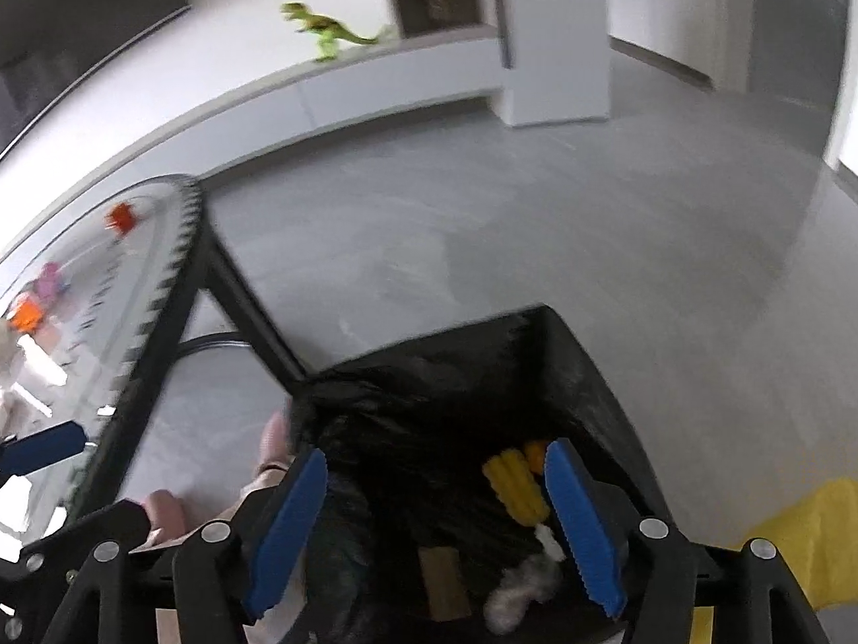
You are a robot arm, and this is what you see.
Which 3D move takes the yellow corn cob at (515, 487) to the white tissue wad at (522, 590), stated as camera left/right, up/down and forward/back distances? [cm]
Right: 0.0 cm, down: 11.0 cm, back: 8.0 cm
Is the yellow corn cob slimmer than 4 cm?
No
